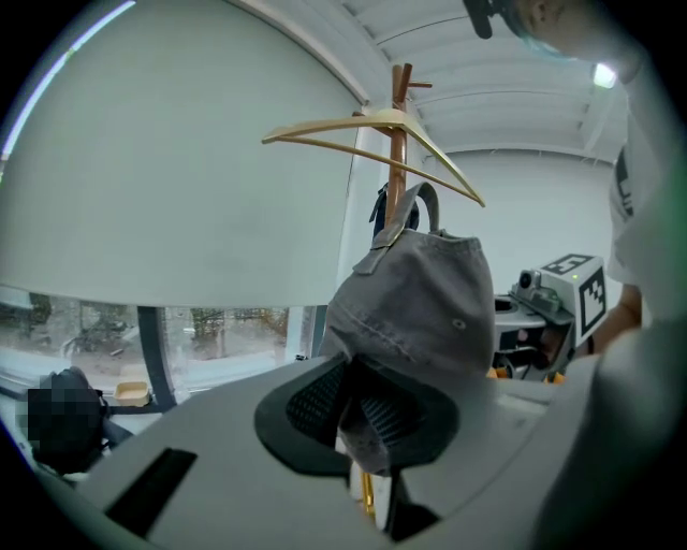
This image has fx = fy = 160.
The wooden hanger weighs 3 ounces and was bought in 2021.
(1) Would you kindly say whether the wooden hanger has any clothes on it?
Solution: The wooden hanger is empty, with no clothes on it.
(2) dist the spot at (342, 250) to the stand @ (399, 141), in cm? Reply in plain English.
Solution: About 79.6 cm, straight-line.
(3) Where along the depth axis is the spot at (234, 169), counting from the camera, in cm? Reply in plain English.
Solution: Depth: 50.3 cm.
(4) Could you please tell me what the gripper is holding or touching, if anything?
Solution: A grey fabric cap
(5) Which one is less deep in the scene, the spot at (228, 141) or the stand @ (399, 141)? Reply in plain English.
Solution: Should be the stand @ (399, 141).
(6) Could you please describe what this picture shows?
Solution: A wide-angle view from a gripper shows a grey cap in front of a wooden coat stand with a hanger, in a bright room with a large pale blind over the window and a person at the right edge.
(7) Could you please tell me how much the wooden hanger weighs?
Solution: 3 ounces
